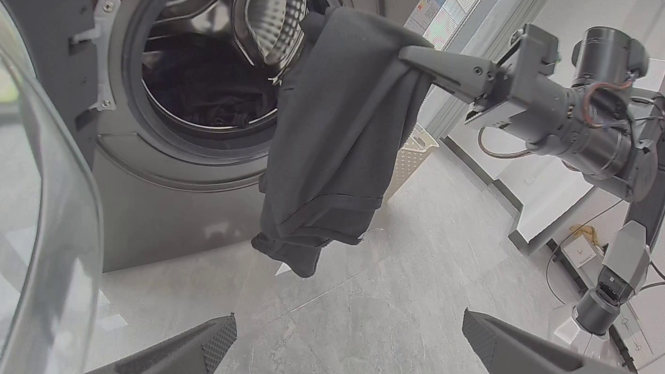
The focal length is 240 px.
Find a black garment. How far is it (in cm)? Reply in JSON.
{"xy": [349, 101], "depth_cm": 18.3}
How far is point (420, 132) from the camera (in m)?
0.984
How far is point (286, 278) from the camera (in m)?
0.613
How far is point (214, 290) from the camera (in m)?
0.497
